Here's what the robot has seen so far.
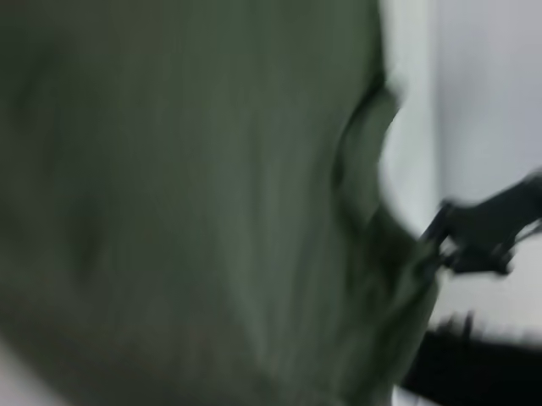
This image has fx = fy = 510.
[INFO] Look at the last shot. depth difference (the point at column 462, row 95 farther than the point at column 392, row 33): 6.4 inches
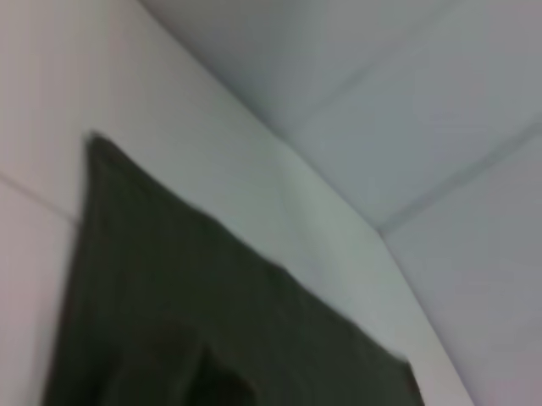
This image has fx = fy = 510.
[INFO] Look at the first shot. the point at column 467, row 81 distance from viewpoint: 30.8 inches
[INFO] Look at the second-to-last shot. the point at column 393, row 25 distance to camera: 25.0 inches
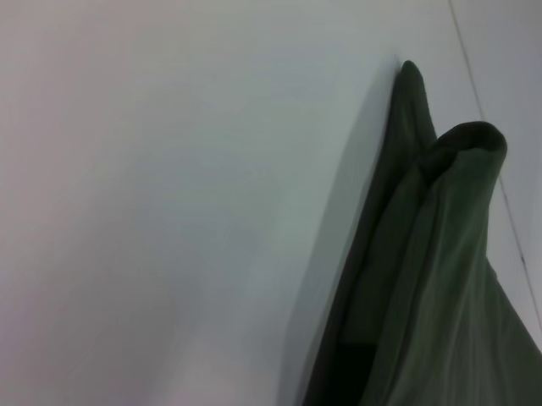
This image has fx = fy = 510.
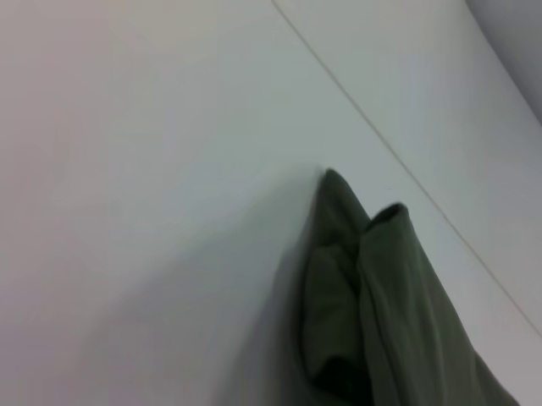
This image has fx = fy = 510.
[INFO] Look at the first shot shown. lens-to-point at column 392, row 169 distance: 24.2 inches
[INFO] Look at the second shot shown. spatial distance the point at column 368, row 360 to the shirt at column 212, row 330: 10.8 inches
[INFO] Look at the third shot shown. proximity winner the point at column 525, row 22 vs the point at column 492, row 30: the point at column 492, row 30
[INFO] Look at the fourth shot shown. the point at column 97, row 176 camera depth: 8.1 inches
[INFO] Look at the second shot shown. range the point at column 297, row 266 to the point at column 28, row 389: 15.5 inches
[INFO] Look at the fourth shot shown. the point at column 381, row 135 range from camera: 16.6 inches
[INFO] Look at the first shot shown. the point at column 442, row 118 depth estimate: 31.9 inches
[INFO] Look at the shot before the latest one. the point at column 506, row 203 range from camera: 21.2 inches
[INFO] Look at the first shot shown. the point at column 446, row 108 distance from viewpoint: 31.7 inches
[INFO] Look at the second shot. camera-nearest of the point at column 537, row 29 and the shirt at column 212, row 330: the shirt at column 212, row 330
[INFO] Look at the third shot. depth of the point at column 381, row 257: 10.7 inches
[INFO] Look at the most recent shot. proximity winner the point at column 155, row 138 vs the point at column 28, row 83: the point at column 28, row 83
